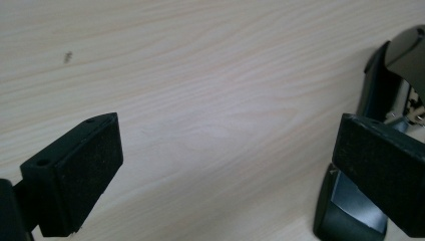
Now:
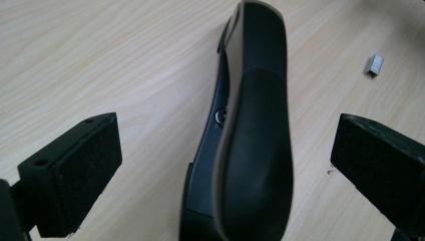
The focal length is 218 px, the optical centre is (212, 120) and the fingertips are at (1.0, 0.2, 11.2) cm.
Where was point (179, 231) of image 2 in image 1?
[314, 222]
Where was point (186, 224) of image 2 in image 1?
[329, 217]
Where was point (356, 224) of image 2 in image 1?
out of view
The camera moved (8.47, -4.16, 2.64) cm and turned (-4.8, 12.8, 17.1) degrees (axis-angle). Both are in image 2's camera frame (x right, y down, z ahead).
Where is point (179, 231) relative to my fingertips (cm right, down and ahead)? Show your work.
Match in image 1: (314, 222)
Lens distortion: small
With the camera's turn undone = (314, 222) rotated by (4.8, -12.8, -17.1) degrees = (278, 170)
Disparity in x = 278 - 179 = 99 px
Pixels from centre = 278 - 212 = 66 px
Depth = (focal length * move right - pixels from centre * move ahead) / disparity = (218 * 8.47 - 66 * 2.64) / 99 = (1846.46 - 174.24) / 99 = 1672.22 / 99 = 16.9 cm
Right of the camera = (x - centre x) * depth / focal length = (179 - 212) * 16.9 / 218 = -2.6 cm
Down from the camera = (y - centre y) * depth / focal length = (231 - 120) * 16.9 / 218 = 8.6 cm
From the fingertips = (right, down, depth) - fingertips = (-2.6, 8.6, 16.9) - (1.0, 0.2, 11.2) = (-3.6, 8.4, 5.7) cm
Is that point where the fingertips would close? no
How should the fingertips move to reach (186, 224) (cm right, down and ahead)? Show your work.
Match in image 1: (329, 217)
Lens distortion: small
With the camera's turn undone = (329, 217) rotated by (4.8, -12.8, -17.1) degrees = (288, 161)
Disparity in x = 288 - 186 = 102 px
Pixels from centre = 288 - 212 = 76 px
Depth = (focal length * move right - pixels from centre * move ahead) / disparity = (218 * 8.47 - 76 * 2.64) / 102 = (1846.46 - 200.64) / 102 = 1645.82 / 102 = 16.1 cm
Right of the camera = (x - centre x) * depth / focal length = (186 - 212) * 16.1 / 218 = -1.9 cm
Down from the camera = (y - centre y) * depth / focal length = (224 - 120) * 16.1 / 218 = 7.7 cm
From the fingertips = (right, down, depth) - fingertips = (-1.9, 7.7, 16.1) - (1.0, 0.2, 11.2) = (-2.9, 7.5, 4.9) cm
Is that point where the fingertips would close? no
